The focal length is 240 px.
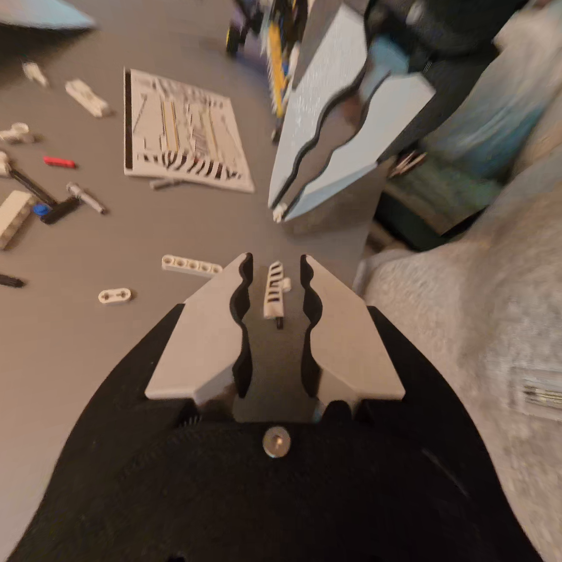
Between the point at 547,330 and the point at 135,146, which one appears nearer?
the point at 547,330

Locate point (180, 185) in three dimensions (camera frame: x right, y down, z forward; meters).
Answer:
(-0.084, -0.080, 0.197)

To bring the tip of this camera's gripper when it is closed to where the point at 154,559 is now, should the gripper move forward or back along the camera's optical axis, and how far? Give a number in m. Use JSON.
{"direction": "back", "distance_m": 0.116}

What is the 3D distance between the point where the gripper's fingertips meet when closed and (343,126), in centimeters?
33.9

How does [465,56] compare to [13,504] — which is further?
[465,56]

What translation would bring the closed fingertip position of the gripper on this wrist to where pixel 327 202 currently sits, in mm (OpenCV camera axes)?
(53, -76, 117)

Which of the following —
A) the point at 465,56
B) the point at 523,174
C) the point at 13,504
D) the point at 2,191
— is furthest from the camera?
the point at 523,174

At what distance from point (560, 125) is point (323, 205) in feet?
0.740

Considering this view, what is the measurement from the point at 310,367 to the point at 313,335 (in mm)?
11

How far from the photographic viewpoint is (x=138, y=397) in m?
0.062

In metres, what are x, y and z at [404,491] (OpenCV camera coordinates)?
(0.023, 0.039, 0.043)

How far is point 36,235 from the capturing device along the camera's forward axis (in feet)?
0.453

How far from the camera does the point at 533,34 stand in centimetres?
18.8

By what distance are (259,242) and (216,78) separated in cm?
23.7

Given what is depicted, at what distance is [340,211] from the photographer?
0.893ft

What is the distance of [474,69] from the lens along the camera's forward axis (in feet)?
0.387

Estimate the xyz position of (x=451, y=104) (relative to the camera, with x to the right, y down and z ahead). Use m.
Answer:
(0.089, -0.093, 0.123)

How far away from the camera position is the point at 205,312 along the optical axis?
90mm

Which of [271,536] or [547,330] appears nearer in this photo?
[271,536]

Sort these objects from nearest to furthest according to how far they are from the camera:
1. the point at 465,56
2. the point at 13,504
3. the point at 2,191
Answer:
the point at 13,504 < the point at 465,56 < the point at 2,191

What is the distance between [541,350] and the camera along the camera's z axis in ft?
0.413

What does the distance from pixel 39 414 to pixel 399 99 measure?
23.5 cm

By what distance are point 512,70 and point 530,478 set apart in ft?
0.979

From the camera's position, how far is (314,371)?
2.83 inches

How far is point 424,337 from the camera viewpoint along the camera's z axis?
0.573 feet

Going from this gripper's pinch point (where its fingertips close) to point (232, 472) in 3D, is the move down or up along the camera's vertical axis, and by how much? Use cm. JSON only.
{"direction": "down", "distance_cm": 5.1}
